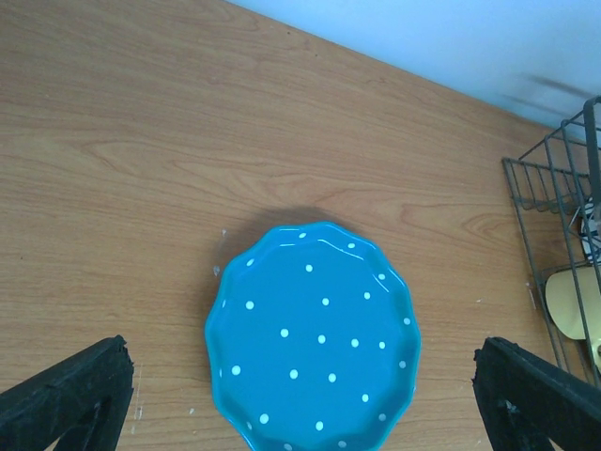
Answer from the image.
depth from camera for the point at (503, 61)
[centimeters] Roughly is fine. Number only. 46
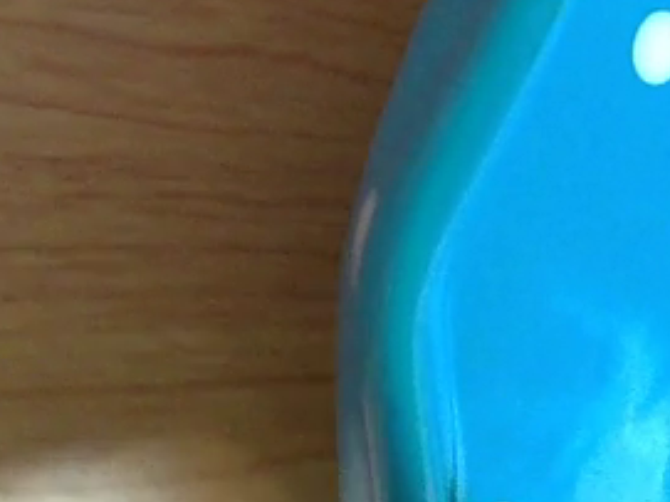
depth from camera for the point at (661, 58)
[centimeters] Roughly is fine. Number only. 12
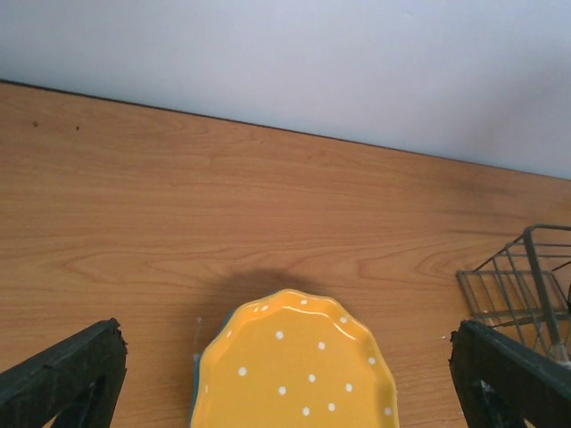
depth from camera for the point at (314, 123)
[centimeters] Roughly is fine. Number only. 50
